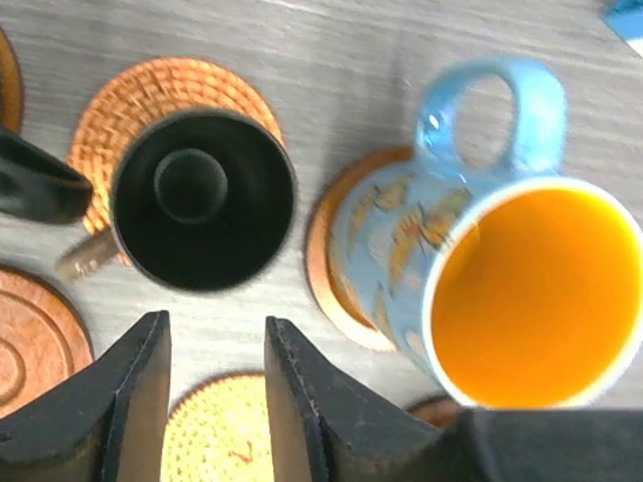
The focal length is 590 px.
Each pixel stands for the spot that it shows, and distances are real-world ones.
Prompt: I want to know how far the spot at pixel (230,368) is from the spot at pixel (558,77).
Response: Estimated: 23.3 centimetres.

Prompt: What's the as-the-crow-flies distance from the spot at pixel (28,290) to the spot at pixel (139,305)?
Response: Best guess: 5.6 centimetres.

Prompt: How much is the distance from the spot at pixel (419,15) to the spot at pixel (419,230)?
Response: Roughly 14.3 centimetres.

